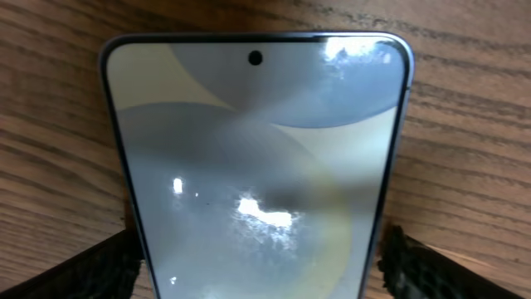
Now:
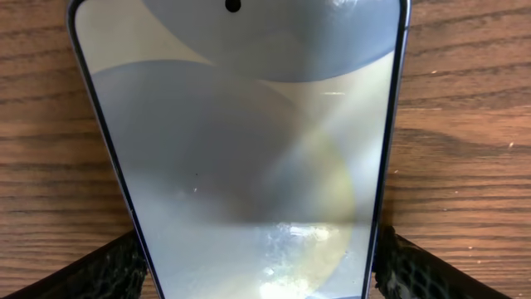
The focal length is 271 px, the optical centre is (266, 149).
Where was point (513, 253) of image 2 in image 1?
out of view
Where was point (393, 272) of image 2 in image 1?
on the gripper
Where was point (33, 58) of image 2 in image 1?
[409, 195]
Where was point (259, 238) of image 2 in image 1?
out of view
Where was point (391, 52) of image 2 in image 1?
moved
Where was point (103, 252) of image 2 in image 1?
on the gripper
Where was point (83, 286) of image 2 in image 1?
on the gripper
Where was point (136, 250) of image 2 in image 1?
on the gripper
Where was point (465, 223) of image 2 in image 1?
out of view
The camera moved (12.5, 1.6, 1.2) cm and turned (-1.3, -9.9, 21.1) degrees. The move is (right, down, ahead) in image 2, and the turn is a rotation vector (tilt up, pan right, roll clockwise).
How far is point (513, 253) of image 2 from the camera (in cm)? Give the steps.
In image 1: out of view, so can't triangulate
Depth by eye ≈ 10.1 cm
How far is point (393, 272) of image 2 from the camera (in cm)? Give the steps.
In image 1: it moves with the camera, so can't triangulate
Depth by eye ≈ 8.7 cm
